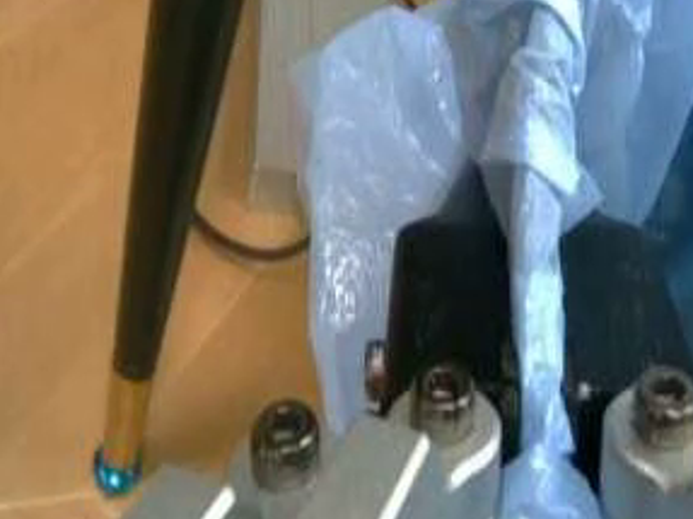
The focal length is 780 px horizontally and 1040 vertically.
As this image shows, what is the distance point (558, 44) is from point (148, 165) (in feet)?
1.054

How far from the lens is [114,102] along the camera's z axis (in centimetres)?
71.6

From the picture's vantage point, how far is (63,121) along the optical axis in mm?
696

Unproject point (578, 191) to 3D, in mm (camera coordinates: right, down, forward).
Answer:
(35, -8, 113)

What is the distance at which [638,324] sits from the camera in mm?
101

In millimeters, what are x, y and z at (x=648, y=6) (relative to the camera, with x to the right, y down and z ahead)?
(52, -33, 127)

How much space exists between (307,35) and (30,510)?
1.265ft

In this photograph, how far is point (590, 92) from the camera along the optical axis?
4.97 inches

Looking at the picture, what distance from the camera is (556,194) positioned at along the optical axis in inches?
4.09

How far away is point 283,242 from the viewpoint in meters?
0.691

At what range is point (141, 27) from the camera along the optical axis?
2.509 ft

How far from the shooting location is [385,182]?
134 millimetres

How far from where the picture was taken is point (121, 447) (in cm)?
54.6

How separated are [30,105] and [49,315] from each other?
159 mm

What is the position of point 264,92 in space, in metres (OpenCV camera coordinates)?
(-0.070, -0.112, 0.705)
